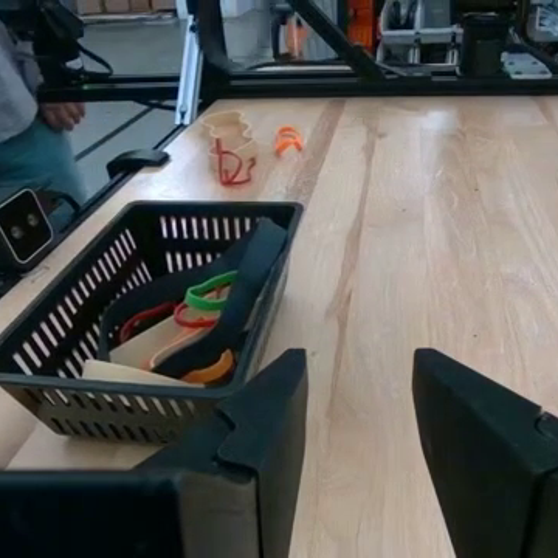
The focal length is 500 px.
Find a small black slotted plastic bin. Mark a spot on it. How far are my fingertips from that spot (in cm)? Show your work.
Where the fingertips would meet: pixel (357, 365), depth ~ 10.9 cm
Small black slotted plastic bin: pixel (163, 237), depth ~ 31.9 cm
Ahead = object depth - fingertip depth = 31.9 - 10.9 = 21.0 cm
Right of the fingertips ~ -10.3 cm
Down from the fingertips ~ -4.5 cm
Distance = sqrt(ahead**2 + right**2 + down**2) = sqrt(21.0**2 + (-10.3)**2 + (-4.5)**2) = 23.8 cm
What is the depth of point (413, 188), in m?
0.433
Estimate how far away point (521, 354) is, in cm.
26.4
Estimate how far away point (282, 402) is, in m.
0.078
